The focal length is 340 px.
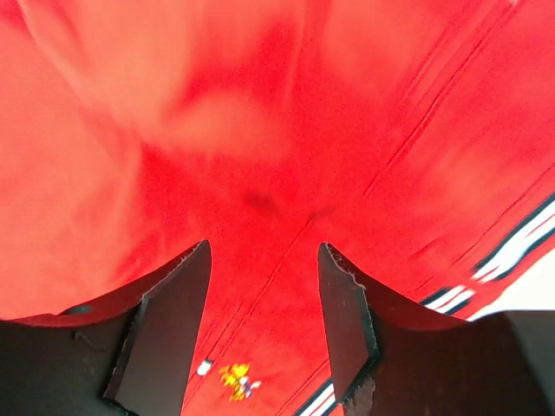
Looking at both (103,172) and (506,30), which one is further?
(103,172)

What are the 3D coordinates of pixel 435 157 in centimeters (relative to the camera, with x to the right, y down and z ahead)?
(8.0, -2.8, 17.0)

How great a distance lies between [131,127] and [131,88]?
2.1 cm

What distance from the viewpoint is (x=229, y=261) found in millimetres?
210

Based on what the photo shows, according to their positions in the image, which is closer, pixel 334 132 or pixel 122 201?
pixel 334 132

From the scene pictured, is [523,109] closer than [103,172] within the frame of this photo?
Yes

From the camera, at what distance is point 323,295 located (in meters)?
0.136

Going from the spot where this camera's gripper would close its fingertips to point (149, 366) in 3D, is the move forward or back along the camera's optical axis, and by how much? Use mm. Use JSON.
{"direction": "back", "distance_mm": 68}

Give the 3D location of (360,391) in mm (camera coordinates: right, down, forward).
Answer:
(19, 40, 76)

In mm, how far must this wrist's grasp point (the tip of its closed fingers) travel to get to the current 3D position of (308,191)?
52

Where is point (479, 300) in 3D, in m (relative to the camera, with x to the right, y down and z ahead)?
(0.118, 0.051, 0.196)

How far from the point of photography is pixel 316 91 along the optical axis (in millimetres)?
167

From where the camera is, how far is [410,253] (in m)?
0.192

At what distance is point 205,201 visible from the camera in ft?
0.648

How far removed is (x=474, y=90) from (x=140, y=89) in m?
0.166

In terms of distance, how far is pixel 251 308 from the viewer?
222mm

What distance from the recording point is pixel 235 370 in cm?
24.5

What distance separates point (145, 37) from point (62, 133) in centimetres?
7.6

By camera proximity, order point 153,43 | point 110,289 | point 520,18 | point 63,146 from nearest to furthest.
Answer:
point 520,18
point 153,43
point 63,146
point 110,289

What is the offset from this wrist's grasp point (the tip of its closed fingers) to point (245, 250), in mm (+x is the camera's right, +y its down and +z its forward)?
(-13, 6, 56)

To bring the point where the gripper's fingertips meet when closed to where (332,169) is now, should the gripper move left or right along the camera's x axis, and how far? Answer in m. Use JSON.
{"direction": "right", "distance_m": 0.035}

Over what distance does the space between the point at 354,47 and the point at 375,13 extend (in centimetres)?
1.6

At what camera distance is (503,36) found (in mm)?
147

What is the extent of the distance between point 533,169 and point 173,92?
18.6 cm

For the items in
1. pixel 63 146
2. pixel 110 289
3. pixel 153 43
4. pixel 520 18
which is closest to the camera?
pixel 520 18

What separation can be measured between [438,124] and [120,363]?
6.45 inches

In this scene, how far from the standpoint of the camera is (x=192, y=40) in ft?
0.544
